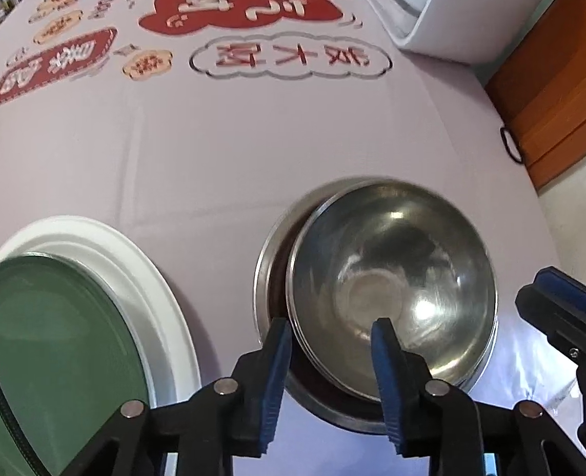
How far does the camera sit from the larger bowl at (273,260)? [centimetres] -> 16.1 centimeters.
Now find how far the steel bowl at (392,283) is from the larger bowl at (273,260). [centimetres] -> 7.1 centimeters.
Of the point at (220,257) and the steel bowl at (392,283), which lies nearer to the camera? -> The steel bowl at (392,283).
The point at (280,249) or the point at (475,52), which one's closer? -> The point at (280,249).
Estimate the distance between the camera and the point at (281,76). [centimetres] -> 28.0 centimeters.
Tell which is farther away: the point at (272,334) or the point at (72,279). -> The point at (72,279).
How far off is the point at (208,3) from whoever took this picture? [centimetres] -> 32.4 centimeters.
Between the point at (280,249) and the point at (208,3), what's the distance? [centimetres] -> 37.2 centimeters.
